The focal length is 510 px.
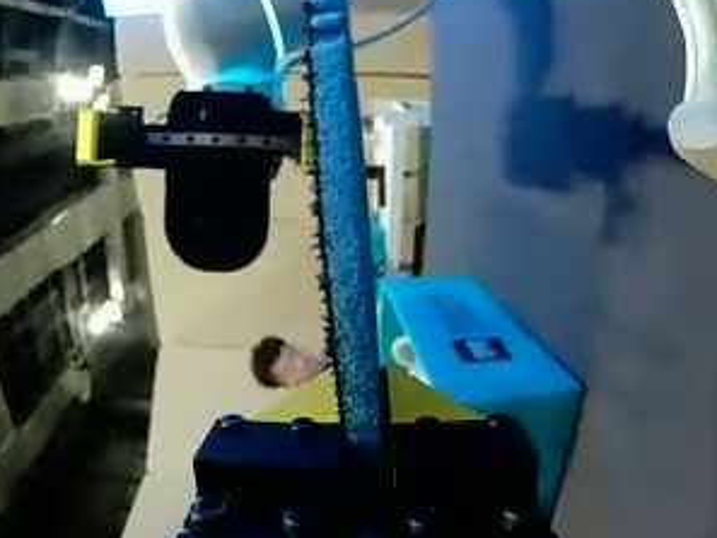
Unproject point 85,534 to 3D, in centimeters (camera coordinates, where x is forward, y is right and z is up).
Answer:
(427.8, -278.9, -292.1)

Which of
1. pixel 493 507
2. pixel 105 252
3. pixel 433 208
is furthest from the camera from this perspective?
pixel 105 252

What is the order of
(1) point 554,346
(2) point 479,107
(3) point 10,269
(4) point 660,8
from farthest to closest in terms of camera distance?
(3) point 10,269 > (2) point 479,107 > (1) point 554,346 > (4) point 660,8

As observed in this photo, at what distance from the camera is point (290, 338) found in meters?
2.92

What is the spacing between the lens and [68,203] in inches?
206.67

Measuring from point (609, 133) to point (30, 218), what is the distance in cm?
563.7

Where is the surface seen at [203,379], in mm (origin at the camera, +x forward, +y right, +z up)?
(2764, -863, -651)

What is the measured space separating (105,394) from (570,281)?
21.182ft

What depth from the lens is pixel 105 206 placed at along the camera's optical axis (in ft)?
19.61

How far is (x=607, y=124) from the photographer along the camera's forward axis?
0.39 meters

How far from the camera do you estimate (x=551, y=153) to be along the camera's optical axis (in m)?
0.50

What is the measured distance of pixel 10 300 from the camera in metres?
4.37

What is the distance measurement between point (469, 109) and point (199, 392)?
7.934 feet

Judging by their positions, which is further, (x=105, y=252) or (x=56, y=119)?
(x=105, y=252)

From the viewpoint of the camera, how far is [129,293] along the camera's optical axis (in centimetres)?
639.6

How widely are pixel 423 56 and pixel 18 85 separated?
4.38 metres

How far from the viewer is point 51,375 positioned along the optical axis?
195.74 inches

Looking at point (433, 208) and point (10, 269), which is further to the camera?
point (10, 269)

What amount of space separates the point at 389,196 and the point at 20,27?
15.198 feet

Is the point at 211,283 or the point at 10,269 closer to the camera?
the point at 211,283

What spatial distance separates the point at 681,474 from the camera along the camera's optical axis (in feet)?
0.97

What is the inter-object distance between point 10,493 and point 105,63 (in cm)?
520.9

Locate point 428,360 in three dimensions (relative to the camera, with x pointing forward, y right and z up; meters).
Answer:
(0.517, 0.071, -0.096)
